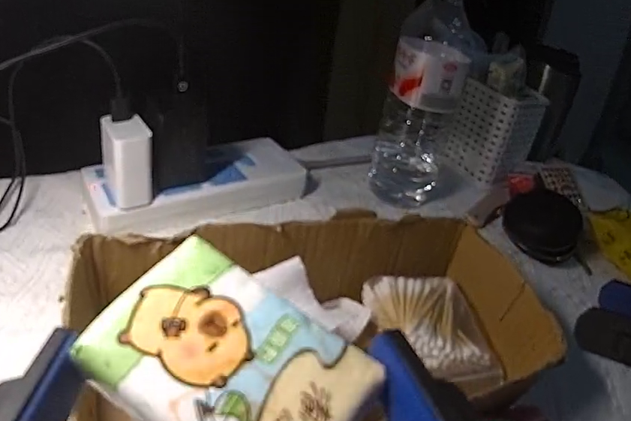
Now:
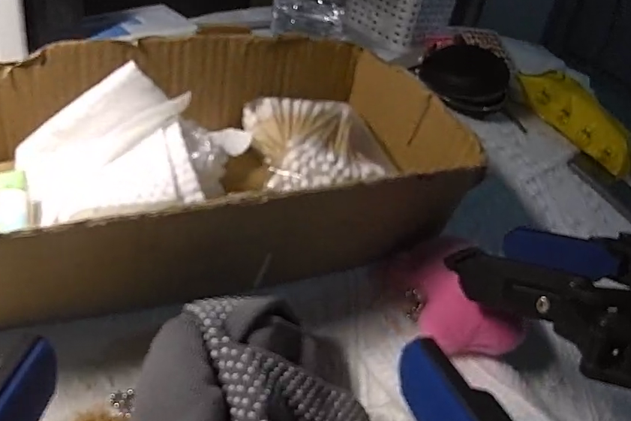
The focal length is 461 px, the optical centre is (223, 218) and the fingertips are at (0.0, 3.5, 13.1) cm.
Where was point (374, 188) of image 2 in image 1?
[475, 380]
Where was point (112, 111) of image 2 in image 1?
[266, 305]
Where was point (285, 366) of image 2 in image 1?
out of view
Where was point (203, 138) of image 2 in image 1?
[337, 331]
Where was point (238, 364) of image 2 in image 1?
out of view
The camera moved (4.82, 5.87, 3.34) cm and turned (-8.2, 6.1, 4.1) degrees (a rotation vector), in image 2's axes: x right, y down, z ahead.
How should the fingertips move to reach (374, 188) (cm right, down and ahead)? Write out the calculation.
Same point in image 1: (475, 380)
Lens distortion: too large to triangulate
Estimated depth ≈ 16.5 cm
Right of the camera ≈ 5.6 cm
Down from the camera ≈ -1.1 cm
Offset = (right, down, depth) − fingertips = (5.6, -1.1, 16.5) − (0.0, 3.5, 13.1) = (5.6, -4.6, 3.4) cm
Would the fingertips close on that exact spot? no
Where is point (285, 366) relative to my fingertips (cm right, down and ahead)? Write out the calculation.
Same point in image 1: out of view, so can't triangulate
Estimated depth ≈ 13.2 cm
Right of the camera ≈ 1.9 cm
Down from the camera ≈ 4.4 cm
Offset = (right, down, depth) − fingertips = (1.9, 4.4, 13.2) − (0.0, 3.5, 13.1) = (1.9, 0.9, 0.1) cm
Would the fingertips close on that exact spot? yes
